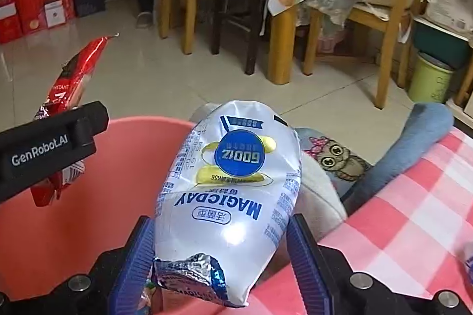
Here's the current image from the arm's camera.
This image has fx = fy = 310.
Q1. Not the length, the width: how wide is the pouch at [230, 194]? In centimeters, please. Reply in plain English.
A1. The true width of the pouch at [230, 194] is 5.2 cm.

